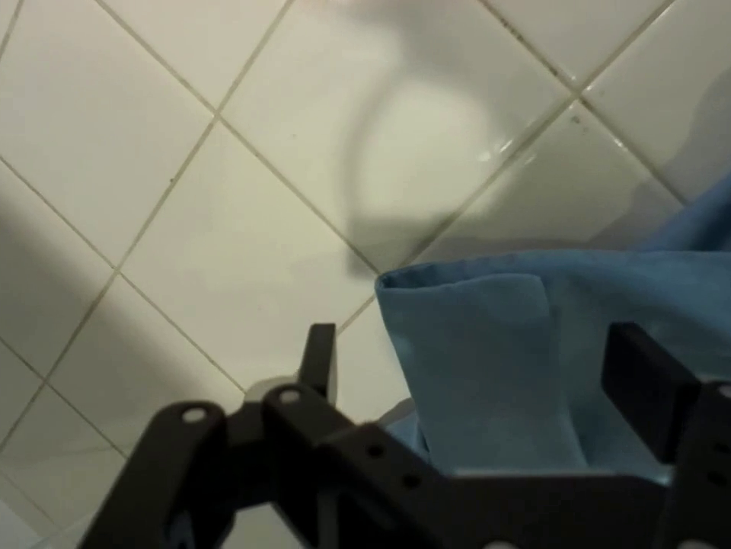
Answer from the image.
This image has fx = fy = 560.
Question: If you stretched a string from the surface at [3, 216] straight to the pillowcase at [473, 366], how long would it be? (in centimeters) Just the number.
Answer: 28.7

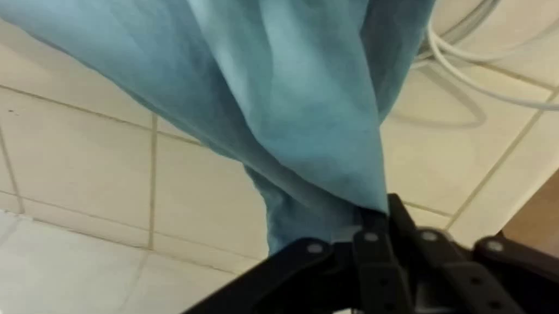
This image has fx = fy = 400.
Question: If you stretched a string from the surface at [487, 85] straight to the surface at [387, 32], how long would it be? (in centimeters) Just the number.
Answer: 7.9

